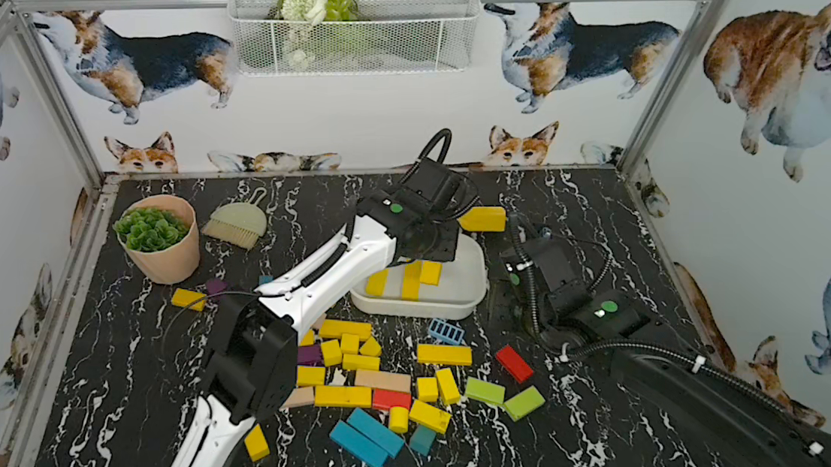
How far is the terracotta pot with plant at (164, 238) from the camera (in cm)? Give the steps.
Endpoints: (131, 260), (196, 217)
Actual size ≈ 13.3 cm
Size in pixels = √((196 - 131)² + (260 - 217)²) = 78 px
Focal length ≈ 560 px
Depth = focal length × actual size / size in pixels = 560 × 13.3 / 78 = 95.5 cm
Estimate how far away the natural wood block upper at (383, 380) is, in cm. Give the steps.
Endpoints: (355, 377), (411, 384)
Actual size ≈ 9.2 cm
Size in pixels = √((411 - 355)² + (384 - 377)²) = 56 px
Depth = focal length × actual size / size in pixels = 560 × 9.2 / 56 = 92.0 cm
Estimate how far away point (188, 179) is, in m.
1.252
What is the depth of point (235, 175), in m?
1.270
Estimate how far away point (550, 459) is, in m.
0.852
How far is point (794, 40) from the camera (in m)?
0.836
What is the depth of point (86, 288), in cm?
106.7
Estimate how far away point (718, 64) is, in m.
0.997
